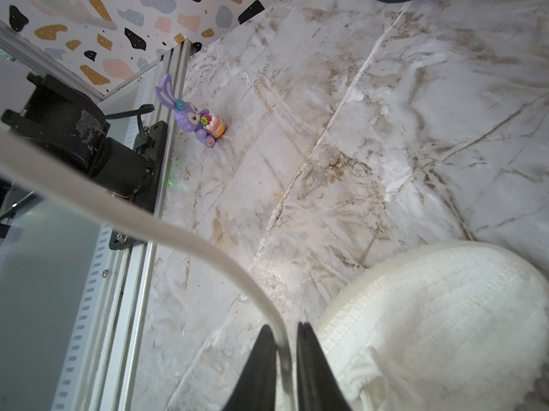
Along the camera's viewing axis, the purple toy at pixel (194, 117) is 12.0 in out.
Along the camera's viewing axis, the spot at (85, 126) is 11.3 in out.
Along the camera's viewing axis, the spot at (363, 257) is 7.3 in out.
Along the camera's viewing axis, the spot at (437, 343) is 4.6 in out.
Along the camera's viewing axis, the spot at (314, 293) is 7.6 in out.
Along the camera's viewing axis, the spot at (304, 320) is 7.5 in out.
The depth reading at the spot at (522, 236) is 5.6 in.
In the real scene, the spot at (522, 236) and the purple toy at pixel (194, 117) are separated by 13.2 in, point to point.
